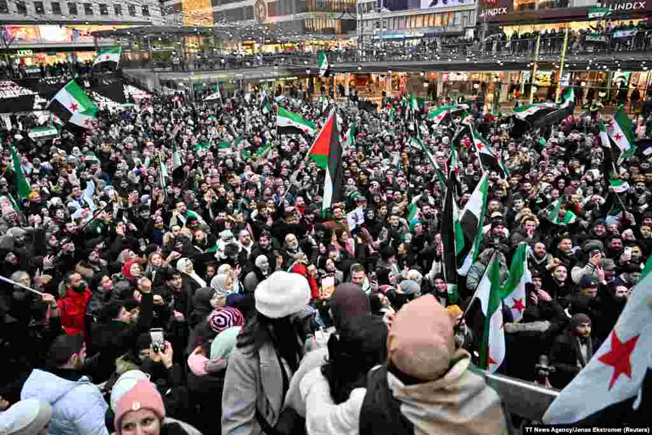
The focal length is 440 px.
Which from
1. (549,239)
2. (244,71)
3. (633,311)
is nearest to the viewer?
(633,311)

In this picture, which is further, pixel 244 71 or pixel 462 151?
pixel 244 71

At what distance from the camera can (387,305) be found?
4.35 meters

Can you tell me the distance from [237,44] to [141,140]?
33.9 m

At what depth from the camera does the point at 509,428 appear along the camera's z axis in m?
1.41

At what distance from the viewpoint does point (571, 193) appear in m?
8.94

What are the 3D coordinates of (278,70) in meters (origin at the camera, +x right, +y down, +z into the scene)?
(-4.55, -14.10, 41.91)

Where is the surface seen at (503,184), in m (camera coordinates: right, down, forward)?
(3.84, -0.72, 9.46)

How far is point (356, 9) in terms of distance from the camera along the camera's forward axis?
7112 centimetres

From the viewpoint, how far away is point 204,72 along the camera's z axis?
36094 mm

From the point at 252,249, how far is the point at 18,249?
3.43 meters

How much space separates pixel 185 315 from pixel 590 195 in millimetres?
8400

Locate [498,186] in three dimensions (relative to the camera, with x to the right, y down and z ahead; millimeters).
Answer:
(3772, -681, 9539)

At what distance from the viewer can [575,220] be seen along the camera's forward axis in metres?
7.89

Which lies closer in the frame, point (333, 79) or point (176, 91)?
point (176, 91)

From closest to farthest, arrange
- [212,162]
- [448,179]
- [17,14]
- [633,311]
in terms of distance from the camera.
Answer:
[633,311] < [448,179] < [212,162] < [17,14]

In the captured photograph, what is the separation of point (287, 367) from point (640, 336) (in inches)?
66.3

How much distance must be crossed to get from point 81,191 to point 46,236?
304 centimetres

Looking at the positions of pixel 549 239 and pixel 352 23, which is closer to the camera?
pixel 549 239

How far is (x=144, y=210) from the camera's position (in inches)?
343

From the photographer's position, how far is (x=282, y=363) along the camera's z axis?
2.19 meters

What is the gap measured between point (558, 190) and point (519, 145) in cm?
535

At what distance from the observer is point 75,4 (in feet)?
193
